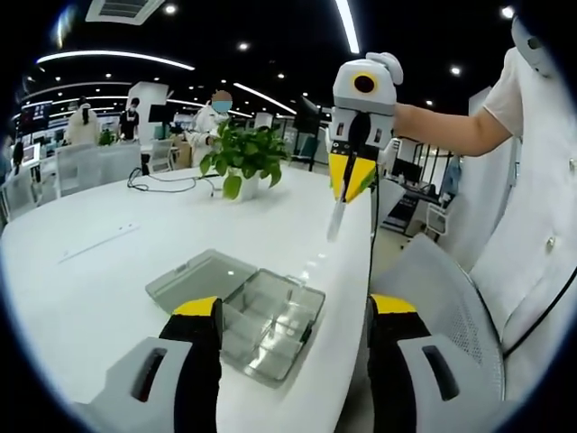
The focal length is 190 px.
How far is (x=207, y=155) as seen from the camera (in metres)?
0.62

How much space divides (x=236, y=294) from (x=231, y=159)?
1.710ft

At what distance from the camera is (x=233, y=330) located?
0.22m

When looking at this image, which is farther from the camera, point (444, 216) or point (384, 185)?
point (444, 216)

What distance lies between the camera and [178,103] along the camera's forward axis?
4096 mm

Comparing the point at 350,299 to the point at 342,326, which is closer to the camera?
the point at 342,326

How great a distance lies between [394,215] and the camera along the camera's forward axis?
2780 millimetres

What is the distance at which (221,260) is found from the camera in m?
0.33

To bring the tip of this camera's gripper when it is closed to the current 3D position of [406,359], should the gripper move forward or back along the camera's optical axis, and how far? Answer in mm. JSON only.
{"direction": "back", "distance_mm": 73}

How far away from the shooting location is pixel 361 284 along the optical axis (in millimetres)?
374

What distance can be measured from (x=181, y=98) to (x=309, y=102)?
4652 millimetres

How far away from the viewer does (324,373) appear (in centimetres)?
18.1

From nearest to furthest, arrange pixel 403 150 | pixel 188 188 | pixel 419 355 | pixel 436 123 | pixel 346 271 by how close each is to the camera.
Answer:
pixel 419 355 < pixel 436 123 < pixel 346 271 < pixel 188 188 < pixel 403 150

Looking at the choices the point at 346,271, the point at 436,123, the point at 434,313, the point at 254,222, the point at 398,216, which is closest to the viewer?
the point at 434,313

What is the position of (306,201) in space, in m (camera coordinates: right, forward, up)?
(0.060, 0.878, 0.065)

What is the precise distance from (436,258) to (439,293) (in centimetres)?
6.7

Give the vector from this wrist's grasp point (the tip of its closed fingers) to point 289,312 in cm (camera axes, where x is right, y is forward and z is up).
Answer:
(-0.9, 16.1, -9.7)

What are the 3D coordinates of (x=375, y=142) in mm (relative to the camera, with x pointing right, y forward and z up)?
(88, 180, 79)

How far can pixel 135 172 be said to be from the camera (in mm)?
675

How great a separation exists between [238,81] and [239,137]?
4831 millimetres

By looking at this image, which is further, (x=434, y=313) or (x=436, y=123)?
(x=436, y=123)

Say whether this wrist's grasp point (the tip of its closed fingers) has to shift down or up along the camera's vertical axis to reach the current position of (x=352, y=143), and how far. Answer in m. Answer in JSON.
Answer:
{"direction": "up", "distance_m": 0.137}

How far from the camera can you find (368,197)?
129.1 cm

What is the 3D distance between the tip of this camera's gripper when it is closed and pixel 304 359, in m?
0.16

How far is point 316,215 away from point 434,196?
2752 millimetres

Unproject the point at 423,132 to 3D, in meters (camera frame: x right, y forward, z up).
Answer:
(0.226, 0.250, 0.145)

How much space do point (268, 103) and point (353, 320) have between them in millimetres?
6008
